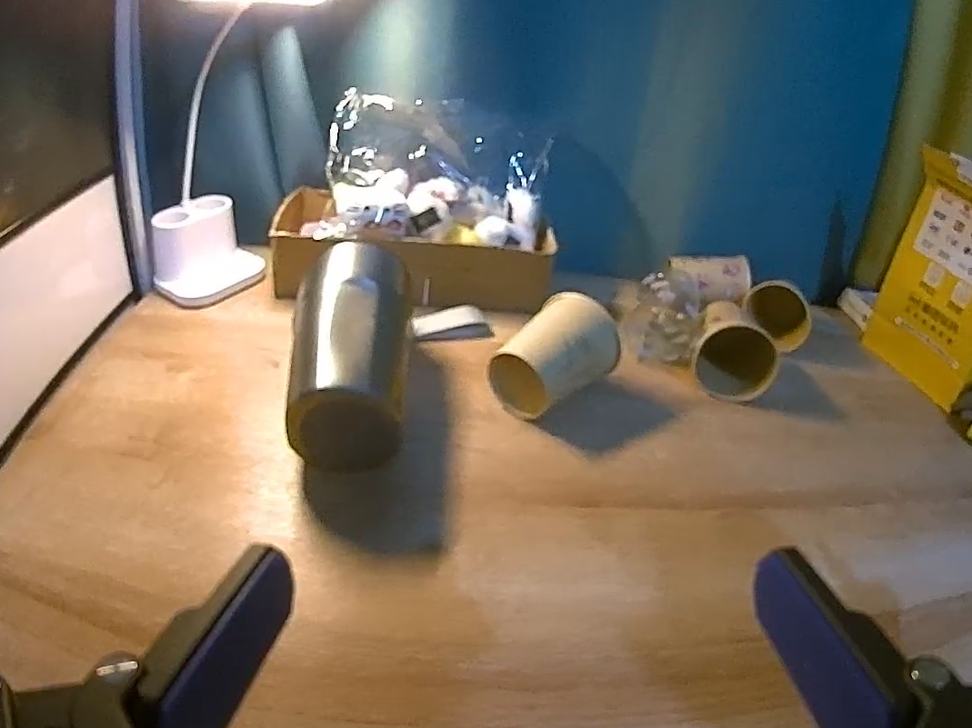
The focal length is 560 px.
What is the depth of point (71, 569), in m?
0.222
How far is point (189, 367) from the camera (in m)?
0.375
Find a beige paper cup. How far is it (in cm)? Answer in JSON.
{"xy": [555, 369], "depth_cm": 36.5}
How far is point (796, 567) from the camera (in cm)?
9.4
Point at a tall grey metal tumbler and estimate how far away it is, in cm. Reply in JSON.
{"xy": [350, 355], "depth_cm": 30.1}
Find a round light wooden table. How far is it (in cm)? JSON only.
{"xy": [523, 719], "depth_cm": 21.9}
